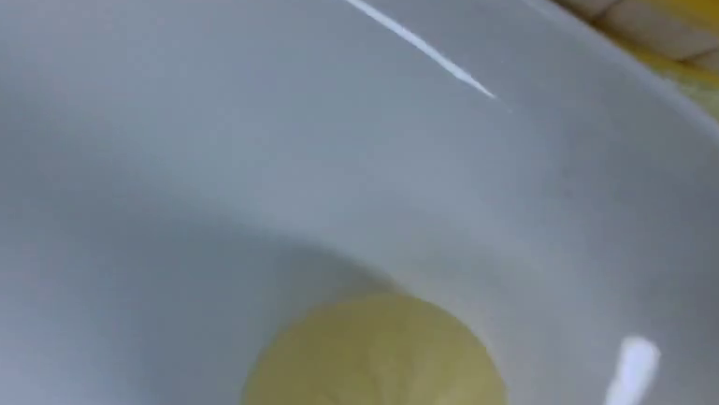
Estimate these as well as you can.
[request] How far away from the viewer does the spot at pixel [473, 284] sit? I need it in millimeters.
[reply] about 179 mm
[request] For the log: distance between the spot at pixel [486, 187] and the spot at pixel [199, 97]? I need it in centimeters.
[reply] about 6.2 cm
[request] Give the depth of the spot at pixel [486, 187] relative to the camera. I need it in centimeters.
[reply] about 17.3 cm
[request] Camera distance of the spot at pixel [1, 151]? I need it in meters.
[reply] about 0.188 m
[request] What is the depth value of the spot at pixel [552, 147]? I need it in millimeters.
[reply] about 168 mm
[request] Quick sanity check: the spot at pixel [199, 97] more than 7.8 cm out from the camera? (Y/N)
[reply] Y
